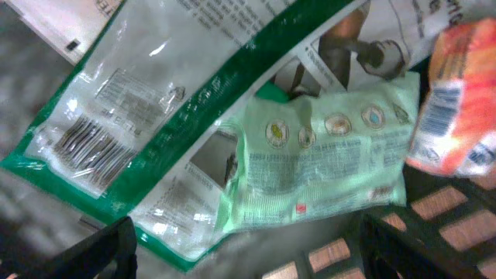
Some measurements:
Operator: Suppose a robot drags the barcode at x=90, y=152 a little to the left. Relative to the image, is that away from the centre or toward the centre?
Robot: away from the centre
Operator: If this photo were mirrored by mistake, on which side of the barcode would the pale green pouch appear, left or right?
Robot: left
